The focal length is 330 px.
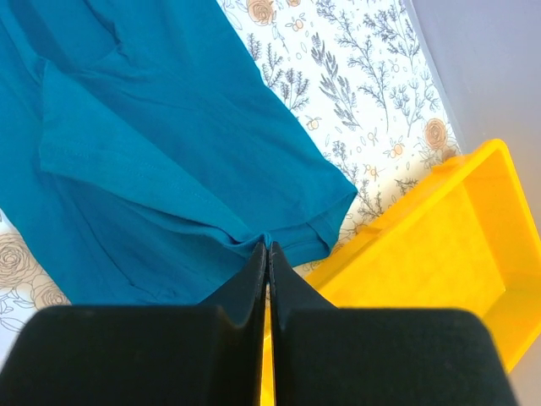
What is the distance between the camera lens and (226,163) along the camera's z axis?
299 mm

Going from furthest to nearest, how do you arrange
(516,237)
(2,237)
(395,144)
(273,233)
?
(516,237) > (395,144) > (273,233) > (2,237)

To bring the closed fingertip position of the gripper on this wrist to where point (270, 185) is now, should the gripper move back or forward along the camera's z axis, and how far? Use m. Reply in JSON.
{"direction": "forward", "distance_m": 0.165}

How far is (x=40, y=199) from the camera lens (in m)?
0.239

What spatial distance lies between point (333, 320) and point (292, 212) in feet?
0.950

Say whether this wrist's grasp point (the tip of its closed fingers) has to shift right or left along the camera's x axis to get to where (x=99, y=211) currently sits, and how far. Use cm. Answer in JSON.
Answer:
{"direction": "left", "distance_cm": 12.5}

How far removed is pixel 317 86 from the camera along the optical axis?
34.1 centimetres

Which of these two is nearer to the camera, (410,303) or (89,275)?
(89,275)

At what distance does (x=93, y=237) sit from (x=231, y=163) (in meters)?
0.127

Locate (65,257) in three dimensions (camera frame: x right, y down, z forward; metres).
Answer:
(-0.153, 0.038, 0.246)

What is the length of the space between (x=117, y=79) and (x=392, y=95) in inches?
11.43

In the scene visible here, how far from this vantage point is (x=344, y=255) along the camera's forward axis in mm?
331

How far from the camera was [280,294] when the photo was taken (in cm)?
8.7

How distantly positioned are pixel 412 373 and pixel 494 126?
0.478m

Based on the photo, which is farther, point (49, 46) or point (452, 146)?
point (452, 146)

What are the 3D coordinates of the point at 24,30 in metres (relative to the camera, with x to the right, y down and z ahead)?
(-0.177, -0.127, 0.237)

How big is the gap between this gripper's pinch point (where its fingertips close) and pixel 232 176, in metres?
0.162

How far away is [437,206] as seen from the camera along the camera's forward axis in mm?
413

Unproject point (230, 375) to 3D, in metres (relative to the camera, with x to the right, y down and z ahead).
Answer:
(-0.006, 0.025, 0.049)

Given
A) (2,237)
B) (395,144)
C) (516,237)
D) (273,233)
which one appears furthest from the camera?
(516,237)

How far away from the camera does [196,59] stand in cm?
28.4

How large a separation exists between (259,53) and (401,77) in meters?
0.179

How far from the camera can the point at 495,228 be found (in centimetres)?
42.9

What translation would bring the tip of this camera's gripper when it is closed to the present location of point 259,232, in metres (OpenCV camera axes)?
(-0.010, 0.005, 0.164)

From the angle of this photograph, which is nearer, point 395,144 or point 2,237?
point 2,237

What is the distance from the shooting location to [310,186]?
32.9cm

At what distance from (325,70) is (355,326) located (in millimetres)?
351
